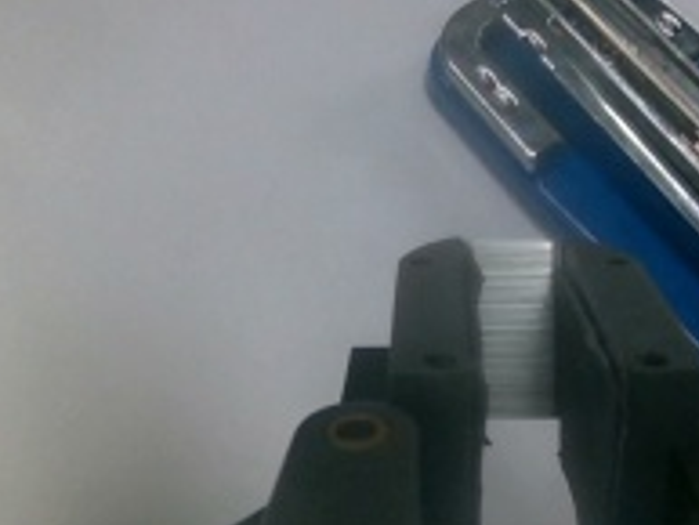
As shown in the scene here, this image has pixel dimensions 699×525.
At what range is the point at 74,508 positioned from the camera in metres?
0.17

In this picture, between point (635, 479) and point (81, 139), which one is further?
point (81, 139)

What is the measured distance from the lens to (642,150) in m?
0.15

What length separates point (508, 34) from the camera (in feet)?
0.57

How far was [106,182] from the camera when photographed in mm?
207

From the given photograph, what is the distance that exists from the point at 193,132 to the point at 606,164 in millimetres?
106

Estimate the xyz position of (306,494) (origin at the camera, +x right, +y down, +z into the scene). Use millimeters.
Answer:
(-3, 18, 63)

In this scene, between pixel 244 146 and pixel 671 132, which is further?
pixel 244 146

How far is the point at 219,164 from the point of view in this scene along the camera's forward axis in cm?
20.2

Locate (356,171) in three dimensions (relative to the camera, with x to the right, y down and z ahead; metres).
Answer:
(0.002, -0.022, 0.193)

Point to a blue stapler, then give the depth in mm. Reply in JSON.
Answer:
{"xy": [689, 211], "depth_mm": 147}

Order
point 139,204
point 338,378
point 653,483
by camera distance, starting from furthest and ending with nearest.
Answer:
point 139,204 > point 338,378 > point 653,483

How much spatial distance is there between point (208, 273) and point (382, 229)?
42mm

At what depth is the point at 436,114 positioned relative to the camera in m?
0.20

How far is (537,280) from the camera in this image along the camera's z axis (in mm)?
94

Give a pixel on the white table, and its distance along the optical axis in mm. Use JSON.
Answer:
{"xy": [38, 186], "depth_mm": 211}

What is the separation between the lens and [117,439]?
6.88 inches

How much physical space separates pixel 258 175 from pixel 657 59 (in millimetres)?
97

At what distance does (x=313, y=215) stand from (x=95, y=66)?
8.3 cm
